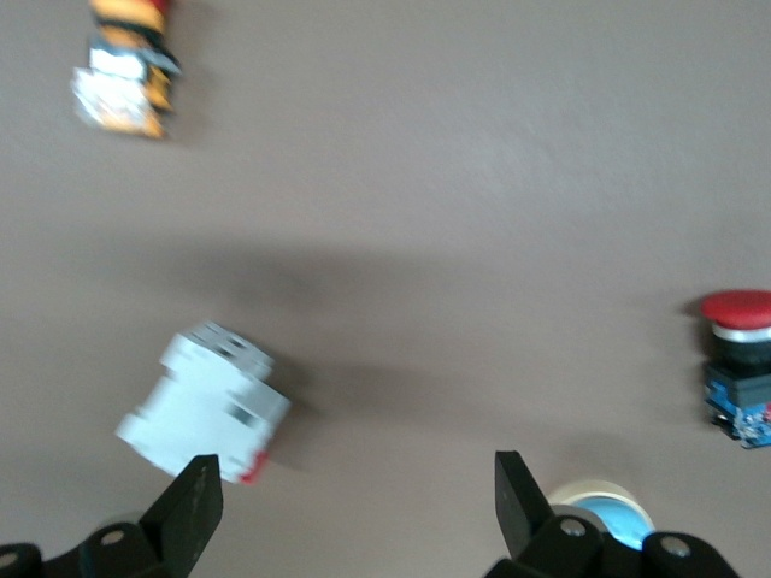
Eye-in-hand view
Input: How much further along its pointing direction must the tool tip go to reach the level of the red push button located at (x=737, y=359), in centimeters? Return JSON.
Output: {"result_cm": 7.7}
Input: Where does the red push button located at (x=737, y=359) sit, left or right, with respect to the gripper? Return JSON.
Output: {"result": "right"}
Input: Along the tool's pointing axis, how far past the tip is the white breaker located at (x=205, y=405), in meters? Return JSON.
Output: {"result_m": 0.087}
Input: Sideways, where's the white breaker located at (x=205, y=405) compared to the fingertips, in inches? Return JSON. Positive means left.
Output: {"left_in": 3.4}
